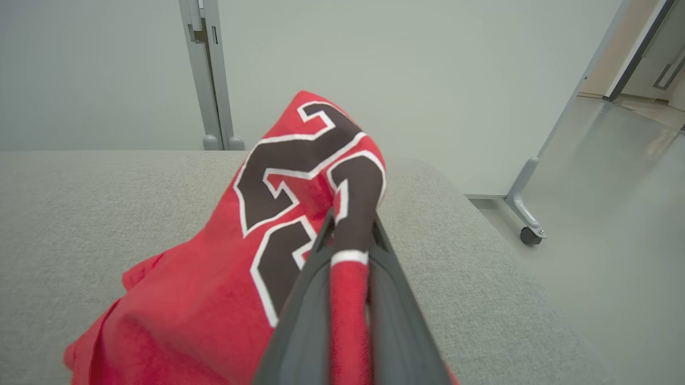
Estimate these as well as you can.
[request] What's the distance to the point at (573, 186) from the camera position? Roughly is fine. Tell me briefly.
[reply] Estimated at 129 cm.
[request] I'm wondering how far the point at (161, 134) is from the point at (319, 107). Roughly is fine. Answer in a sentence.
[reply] I get 76 cm.
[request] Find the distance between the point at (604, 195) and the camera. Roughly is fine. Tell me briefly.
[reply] 124 cm or so.
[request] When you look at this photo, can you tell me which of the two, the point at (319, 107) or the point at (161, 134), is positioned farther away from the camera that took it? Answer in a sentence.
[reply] It's the point at (161, 134).
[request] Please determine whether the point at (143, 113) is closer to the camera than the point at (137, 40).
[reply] No.
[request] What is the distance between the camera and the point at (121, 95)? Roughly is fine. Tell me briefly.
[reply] 63 cm, roughly.
